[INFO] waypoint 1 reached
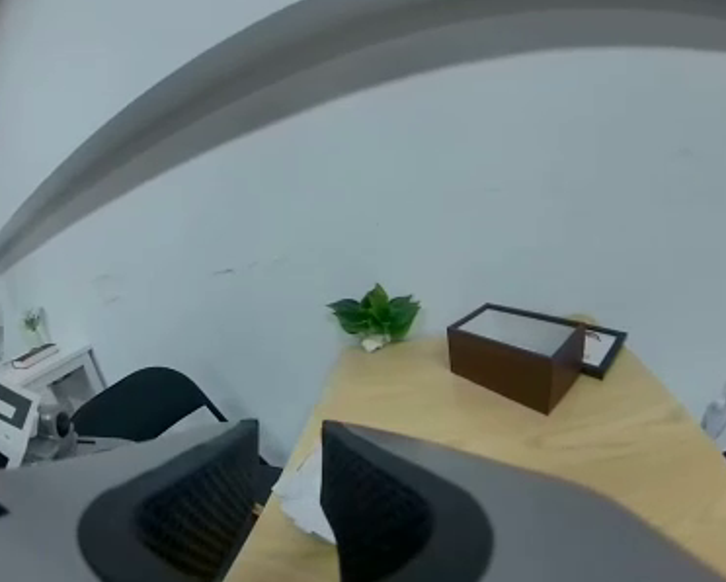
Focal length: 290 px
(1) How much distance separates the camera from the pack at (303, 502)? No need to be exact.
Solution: About 13 inches.
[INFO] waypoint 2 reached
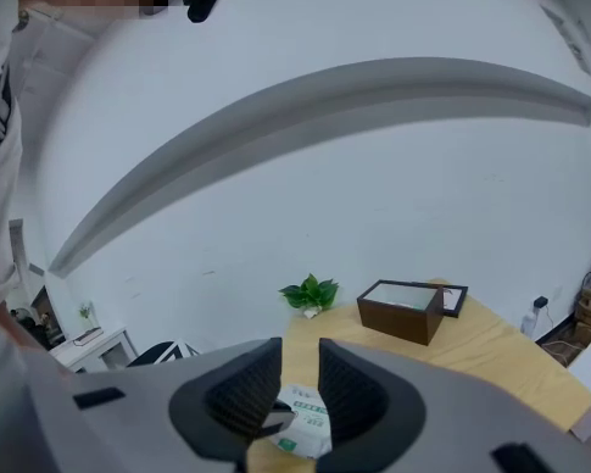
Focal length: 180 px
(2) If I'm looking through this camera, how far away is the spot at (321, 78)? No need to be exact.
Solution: Around 19 inches.
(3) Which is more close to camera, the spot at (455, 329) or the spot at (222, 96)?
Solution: That would be the spot at (455, 329).
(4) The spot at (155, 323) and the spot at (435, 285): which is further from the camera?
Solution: Farther: the spot at (155, 323)
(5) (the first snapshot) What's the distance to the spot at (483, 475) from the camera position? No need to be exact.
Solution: Depth: 3 inches.
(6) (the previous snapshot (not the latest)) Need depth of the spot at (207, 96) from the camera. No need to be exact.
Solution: Roughly 25 inches.
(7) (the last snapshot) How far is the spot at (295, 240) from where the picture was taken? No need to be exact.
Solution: The depth is 27 inches.
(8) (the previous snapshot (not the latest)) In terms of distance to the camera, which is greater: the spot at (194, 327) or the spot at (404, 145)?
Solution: It's the spot at (194, 327).
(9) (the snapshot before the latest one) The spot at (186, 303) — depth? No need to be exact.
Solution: I'd estimate 34 inches.
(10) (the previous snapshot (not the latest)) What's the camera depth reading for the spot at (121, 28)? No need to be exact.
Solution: Roughly 18 inches.
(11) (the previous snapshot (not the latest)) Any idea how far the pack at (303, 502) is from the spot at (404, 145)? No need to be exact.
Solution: Straight line: 27 inches.
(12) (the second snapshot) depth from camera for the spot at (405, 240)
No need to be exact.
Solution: It's about 24 inches away.
